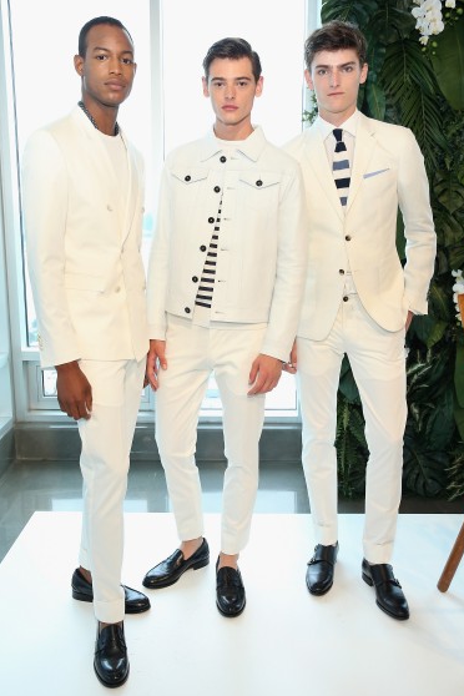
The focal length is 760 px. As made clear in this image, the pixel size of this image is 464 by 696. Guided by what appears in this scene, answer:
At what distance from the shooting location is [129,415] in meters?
2.28

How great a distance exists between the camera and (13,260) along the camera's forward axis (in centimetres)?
416

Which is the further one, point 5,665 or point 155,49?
point 155,49

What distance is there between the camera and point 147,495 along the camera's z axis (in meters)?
3.83

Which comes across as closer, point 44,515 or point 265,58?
point 44,515

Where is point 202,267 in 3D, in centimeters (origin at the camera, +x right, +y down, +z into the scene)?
(-9, -25, 242)

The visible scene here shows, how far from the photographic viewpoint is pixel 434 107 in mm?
3345

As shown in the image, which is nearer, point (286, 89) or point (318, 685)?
point (318, 685)

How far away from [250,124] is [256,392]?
2.78 feet

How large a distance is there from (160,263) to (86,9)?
2.21 meters

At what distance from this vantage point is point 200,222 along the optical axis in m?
2.40

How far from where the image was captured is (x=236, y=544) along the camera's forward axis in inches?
102

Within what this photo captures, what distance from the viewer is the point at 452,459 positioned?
379cm

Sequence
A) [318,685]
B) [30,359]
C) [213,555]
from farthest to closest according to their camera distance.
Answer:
[30,359], [213,555], [318,685]

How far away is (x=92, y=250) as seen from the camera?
82.9 inches

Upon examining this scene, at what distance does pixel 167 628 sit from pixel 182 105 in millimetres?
2796

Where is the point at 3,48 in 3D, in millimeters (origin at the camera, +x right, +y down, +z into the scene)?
(-1182, -1549, 3930)

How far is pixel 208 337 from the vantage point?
245 cm

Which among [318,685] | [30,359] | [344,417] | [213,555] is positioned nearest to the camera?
[318,685]

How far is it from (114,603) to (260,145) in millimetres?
1451

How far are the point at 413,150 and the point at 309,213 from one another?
0.39 meters

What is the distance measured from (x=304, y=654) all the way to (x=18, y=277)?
2693 millimetres

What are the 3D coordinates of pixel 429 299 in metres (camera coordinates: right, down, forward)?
(0.91, -0.22, 3.52)
